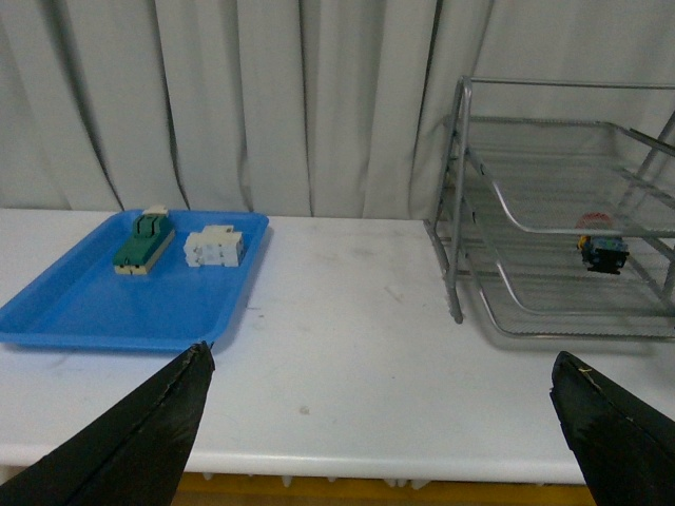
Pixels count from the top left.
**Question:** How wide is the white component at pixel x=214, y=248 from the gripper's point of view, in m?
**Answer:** approximately 0.080 m

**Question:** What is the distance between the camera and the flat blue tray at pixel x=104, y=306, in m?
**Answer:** approximately 0.531 m

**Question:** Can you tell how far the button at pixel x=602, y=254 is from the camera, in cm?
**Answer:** approximately 52.2 cm

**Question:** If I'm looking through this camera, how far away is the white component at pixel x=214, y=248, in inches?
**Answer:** approximately 23.2 in

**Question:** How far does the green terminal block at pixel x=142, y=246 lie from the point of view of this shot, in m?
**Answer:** approximately 0.599 m

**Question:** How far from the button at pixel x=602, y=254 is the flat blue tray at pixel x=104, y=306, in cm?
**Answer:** approximately 63.0 cm

